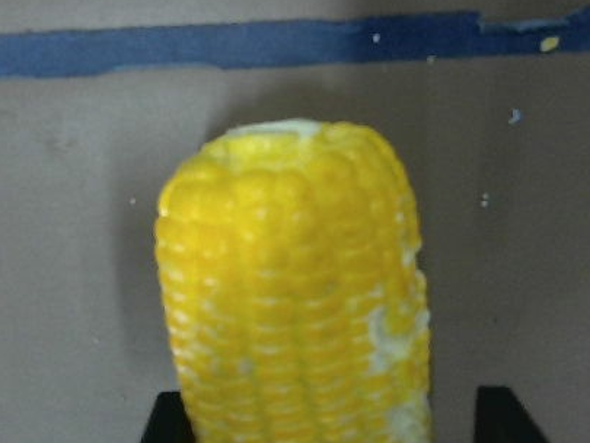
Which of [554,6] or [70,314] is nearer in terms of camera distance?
[554,6]

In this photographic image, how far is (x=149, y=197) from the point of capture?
0.160 metres

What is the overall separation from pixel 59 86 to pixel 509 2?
102 millimetres

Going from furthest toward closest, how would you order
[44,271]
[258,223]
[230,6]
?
[44,271], [230,6], [258,223]

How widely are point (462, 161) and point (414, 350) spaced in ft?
0.170

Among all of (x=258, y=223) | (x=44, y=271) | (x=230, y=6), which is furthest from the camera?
(x=44, y=271)

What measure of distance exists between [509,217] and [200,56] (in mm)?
83

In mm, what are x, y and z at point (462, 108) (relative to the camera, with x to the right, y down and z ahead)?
(39, -26, 155)

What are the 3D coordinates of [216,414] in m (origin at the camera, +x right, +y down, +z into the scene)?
(-0.015, 0.036, 0.129)

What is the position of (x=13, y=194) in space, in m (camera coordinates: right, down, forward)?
(-0.067, -0.006, 0.158)

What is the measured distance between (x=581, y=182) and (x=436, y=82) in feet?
0.143

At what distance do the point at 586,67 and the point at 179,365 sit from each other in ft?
0.362

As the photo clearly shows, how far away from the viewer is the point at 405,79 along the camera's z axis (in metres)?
0.152

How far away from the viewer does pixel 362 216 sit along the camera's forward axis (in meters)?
0.118

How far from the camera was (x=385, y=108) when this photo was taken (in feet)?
0.506

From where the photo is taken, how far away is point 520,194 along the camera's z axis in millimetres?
163

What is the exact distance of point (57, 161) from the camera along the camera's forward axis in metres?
0.156

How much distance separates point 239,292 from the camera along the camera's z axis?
118 millimetres

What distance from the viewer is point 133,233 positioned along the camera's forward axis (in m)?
0.163

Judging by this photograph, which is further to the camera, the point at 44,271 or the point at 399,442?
the point at 44,271

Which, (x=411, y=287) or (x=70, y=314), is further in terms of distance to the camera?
(x=70, y=314)

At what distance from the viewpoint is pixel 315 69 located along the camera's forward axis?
0.151 metres

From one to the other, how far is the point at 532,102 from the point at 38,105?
0.113 meters
